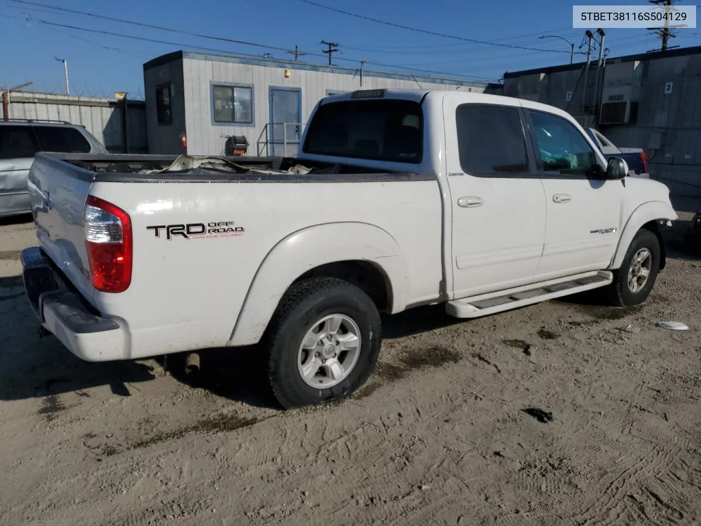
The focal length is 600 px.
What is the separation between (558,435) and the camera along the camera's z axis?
354cm

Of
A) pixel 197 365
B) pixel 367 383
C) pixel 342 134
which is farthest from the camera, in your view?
pixel 342 134

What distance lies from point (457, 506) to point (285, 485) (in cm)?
84

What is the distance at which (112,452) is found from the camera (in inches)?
128

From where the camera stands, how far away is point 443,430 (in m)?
3.56

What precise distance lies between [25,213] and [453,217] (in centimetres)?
855

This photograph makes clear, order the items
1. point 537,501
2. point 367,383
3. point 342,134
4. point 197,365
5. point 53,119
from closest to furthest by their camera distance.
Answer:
point 537,501 < point 197,365 < point 367,383 < point 342,134 < point 53,119

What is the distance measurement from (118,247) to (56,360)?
1970 millimetres

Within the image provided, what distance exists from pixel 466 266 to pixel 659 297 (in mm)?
3445

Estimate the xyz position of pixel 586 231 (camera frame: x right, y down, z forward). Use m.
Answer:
(2.08, -0.28, 5.30)

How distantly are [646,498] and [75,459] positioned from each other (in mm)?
2896

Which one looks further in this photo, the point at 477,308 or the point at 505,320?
the point at 505,320

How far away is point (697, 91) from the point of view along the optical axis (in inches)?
689

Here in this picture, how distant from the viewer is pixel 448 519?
2760 mm

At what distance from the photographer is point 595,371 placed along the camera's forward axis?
4504 mm

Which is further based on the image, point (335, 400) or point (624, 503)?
point (335, 400)

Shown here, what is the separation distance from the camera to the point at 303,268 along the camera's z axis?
347 centimetres

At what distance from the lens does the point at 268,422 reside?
357cm

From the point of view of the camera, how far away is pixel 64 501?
280cm

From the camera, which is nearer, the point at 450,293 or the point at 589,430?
the point at 589,430

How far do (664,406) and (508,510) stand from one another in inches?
68.3

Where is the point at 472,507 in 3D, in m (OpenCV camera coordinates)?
(0.58, 1.15, 2.85)

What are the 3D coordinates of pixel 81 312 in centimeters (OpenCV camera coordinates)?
(-140, 26, 314)
